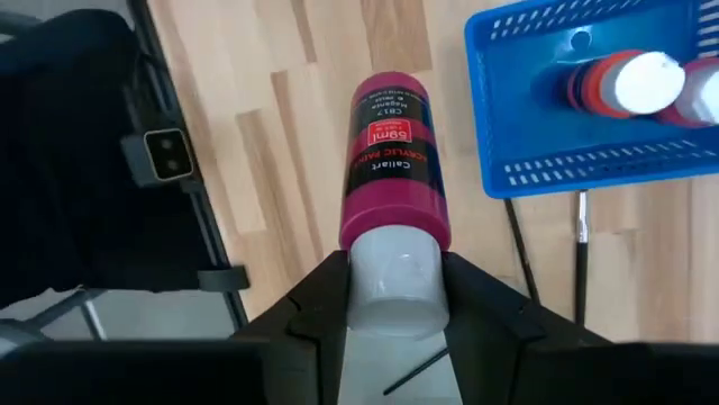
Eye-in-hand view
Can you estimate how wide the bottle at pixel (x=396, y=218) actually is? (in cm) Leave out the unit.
3.1
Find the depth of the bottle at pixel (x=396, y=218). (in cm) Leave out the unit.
10.2
